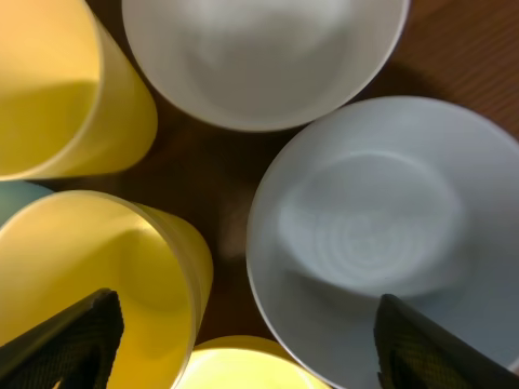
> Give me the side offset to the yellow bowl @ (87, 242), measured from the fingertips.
Left by 2.8 inches
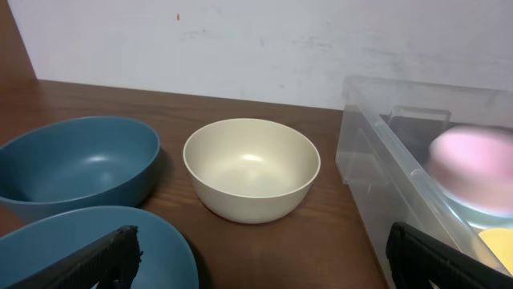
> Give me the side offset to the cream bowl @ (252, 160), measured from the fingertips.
Left by 0.4 inches
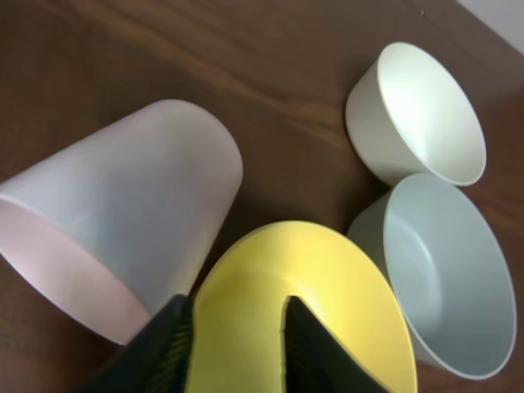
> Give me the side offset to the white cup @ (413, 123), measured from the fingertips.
Right by 6.3 inches
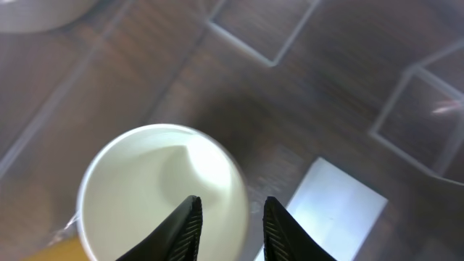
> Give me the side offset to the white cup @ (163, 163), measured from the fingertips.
Left by 2.0 inches
